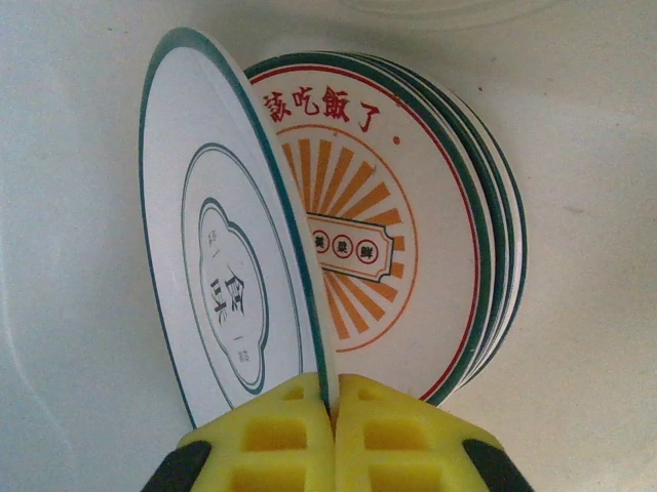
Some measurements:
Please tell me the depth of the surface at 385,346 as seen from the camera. About 185 mm.
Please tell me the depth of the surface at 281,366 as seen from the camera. About 131 mm.
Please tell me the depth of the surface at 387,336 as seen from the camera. About 183 mm.
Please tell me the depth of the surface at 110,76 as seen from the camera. About 331 mm.
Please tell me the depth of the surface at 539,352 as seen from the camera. About 181 mm.
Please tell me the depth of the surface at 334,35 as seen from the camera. About 211 mm.
